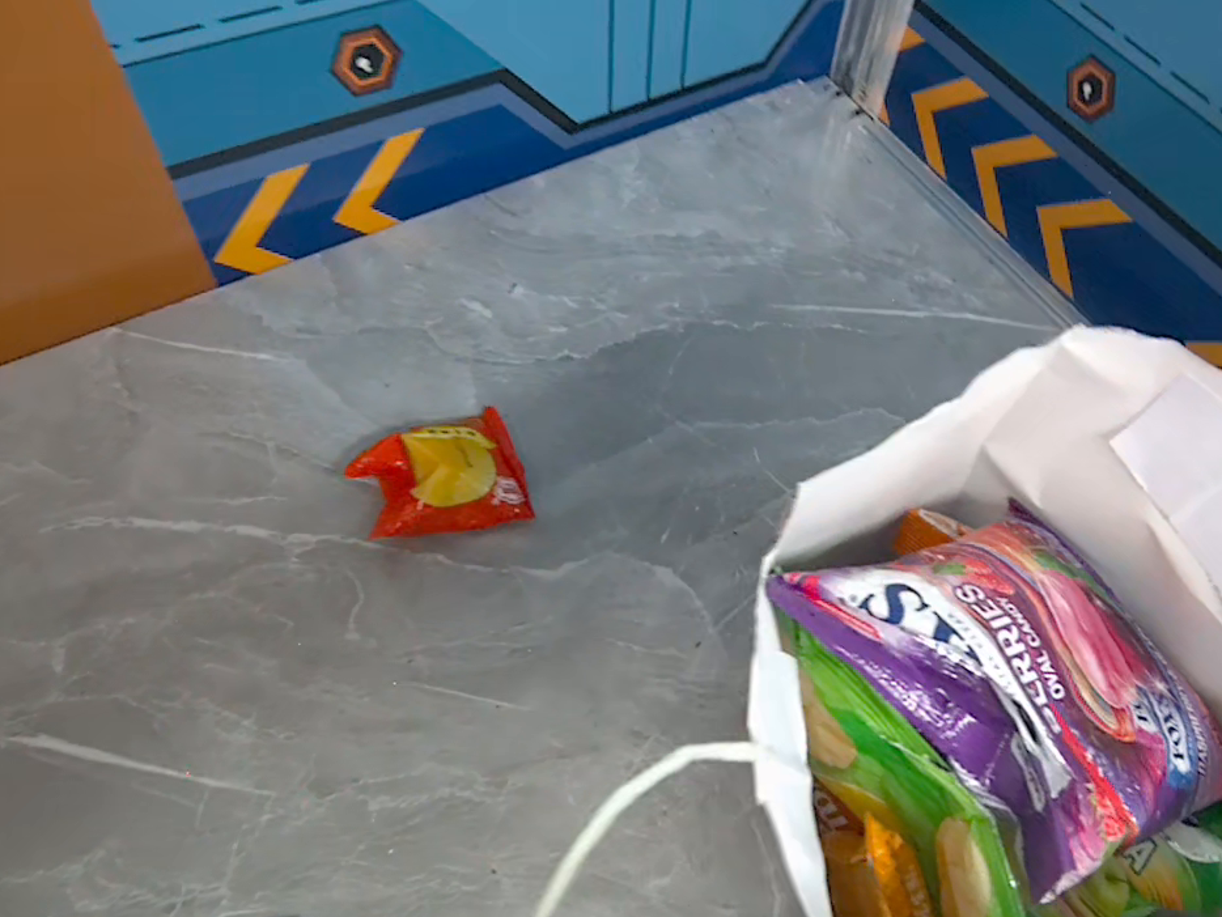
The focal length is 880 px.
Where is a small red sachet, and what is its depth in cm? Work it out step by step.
Position in the image: (449, 472)
Endpoints: (385, 497), (520, 460)
Apparent span = sqrt((520 - 385)^2 + (497 - 460)^2) = 140 px
True span: about 8.0 cm
Depth = focal length * true span / apparent span = 880 * 8.0 / 140 = 50.3 cm
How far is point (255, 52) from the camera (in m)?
0.534
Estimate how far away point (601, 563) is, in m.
0.532
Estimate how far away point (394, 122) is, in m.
0.623
